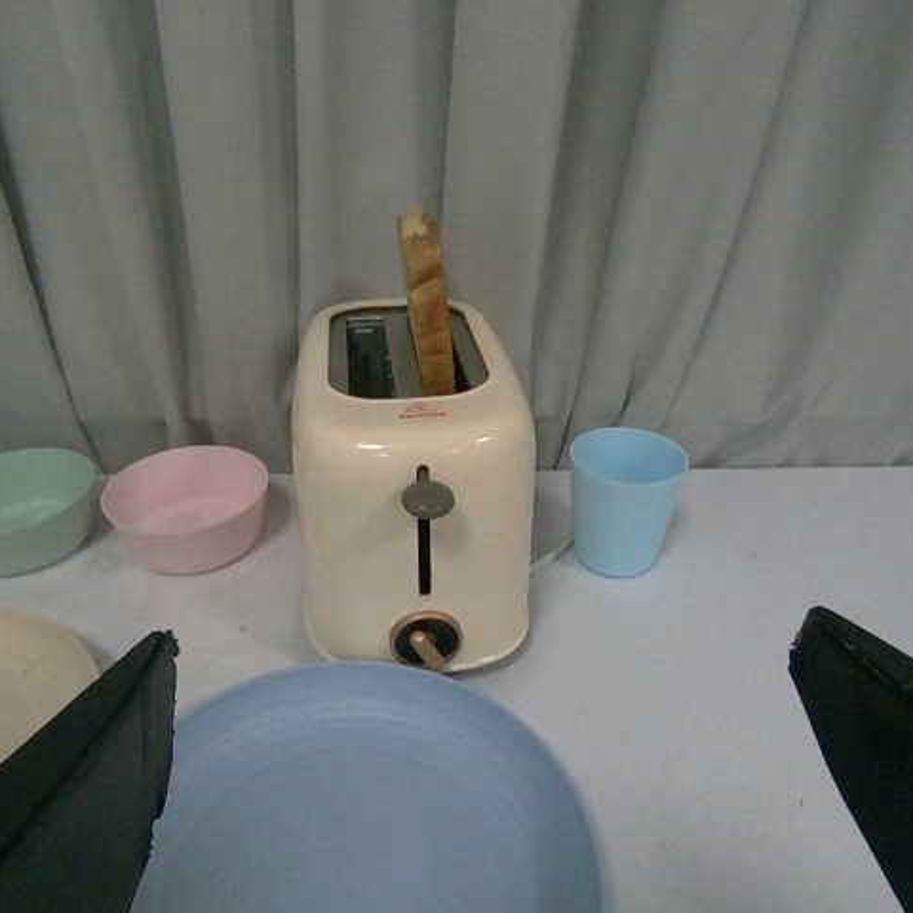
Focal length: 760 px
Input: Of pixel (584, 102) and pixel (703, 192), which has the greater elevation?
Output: pixel (584, 102)
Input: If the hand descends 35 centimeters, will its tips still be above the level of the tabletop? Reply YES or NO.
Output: NO
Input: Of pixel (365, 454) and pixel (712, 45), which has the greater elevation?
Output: pixel (712, 45)
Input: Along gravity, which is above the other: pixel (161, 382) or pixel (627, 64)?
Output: pixel (627, 64)
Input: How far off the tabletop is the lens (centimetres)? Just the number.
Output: 33.0
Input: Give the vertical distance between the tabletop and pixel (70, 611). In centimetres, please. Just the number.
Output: 0.0
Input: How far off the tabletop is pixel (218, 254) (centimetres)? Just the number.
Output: 19.6
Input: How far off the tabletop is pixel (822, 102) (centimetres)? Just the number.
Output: 28.3
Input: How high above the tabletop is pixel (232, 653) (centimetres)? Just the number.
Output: 0.0
